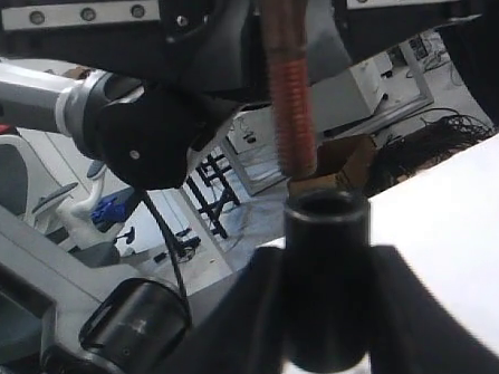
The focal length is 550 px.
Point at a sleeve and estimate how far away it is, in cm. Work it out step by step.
Position in the image: (326, 283)
Edge pixels: (327, 189), (327, 373)
Size in the image = 373 - 189 = 184 px
Physical size ~ 3.6 cm
Distance = focal length * physical size / size in the image = 550 * 3.6 / 184 = 10.8 cm
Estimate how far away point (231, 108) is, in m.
0.32
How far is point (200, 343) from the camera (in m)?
0.08
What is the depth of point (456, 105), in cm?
275.3
